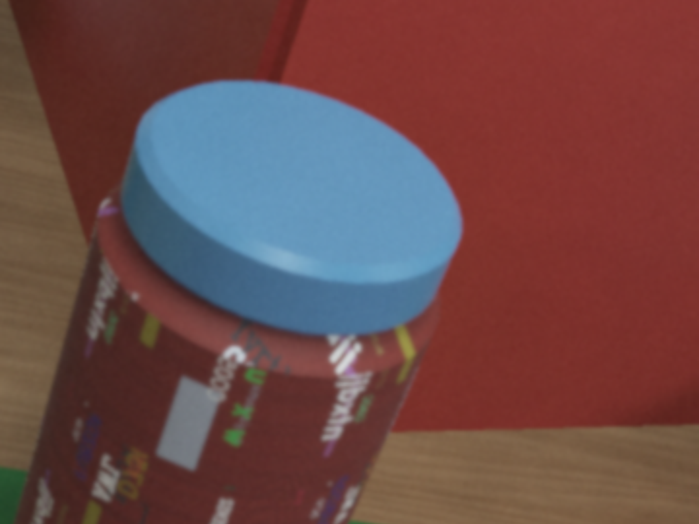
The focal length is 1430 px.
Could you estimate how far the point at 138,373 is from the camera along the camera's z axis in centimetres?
24.1

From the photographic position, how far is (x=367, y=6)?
33.5 cm

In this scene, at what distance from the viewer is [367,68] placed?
1.137 ft

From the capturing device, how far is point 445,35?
0.348 metres

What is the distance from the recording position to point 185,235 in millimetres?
229

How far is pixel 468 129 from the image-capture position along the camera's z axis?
36.9 centimetres

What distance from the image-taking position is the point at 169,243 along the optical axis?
0.759 ft
